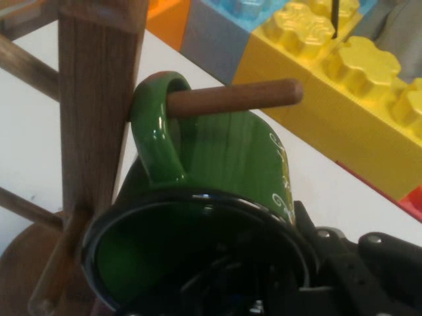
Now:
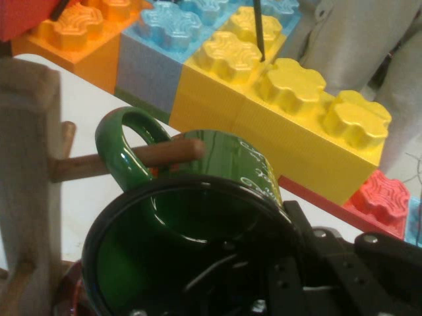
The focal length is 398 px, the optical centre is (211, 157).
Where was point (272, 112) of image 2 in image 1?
[338, 93]
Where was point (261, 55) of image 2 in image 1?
[334, 31]
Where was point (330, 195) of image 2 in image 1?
[386, 187]
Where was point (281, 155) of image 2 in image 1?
[341, 139]
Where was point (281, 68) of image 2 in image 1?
[354, 47]
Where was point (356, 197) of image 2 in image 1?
[415, 194]
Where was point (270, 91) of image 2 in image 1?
[339, 70]
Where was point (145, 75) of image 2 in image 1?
[210, 41]
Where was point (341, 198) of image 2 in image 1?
[398, 193]
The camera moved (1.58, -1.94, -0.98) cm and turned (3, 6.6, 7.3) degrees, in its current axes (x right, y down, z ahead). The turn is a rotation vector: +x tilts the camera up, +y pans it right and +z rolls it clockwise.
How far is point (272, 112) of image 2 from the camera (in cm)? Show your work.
Match in image 1: (338, 93)
Lens distortion: small
Corrected for the turn = (338, 93) rotated by (-3, -6.6, -7.3) degrees = (281, 104)
Disparity in x = 281 − 272 = 9 px, too small to triangulate
Depth by eye ≈ 92.3 cm
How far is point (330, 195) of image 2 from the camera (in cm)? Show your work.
Match in image 1: (386, 187)
Lens distortion: small
Corrected for the turn = (386, 187) rotated by (-3, -6.6, -7.3) degrees = (338, 187)
Disparity in x = 338 − 330 = 8 px, too small to triangulate
Depth by eye ≈ 101.3 cm
